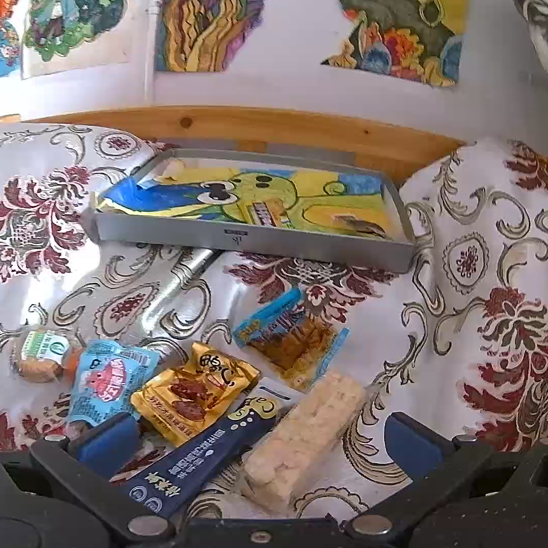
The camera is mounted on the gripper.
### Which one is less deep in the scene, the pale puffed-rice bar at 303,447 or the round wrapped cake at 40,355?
Going with the pale puffed-rice bar.

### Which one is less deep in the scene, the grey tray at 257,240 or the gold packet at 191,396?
Going with the gold packet.

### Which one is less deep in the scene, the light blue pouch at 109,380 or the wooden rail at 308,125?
Going with the light blue pouch.

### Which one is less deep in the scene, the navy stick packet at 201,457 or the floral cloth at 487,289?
Going with the navy stick packet.

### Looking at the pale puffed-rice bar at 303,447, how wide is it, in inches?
Roughly 1.5 in.

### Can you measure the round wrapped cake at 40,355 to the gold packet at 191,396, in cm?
Just about 14.4 cm.

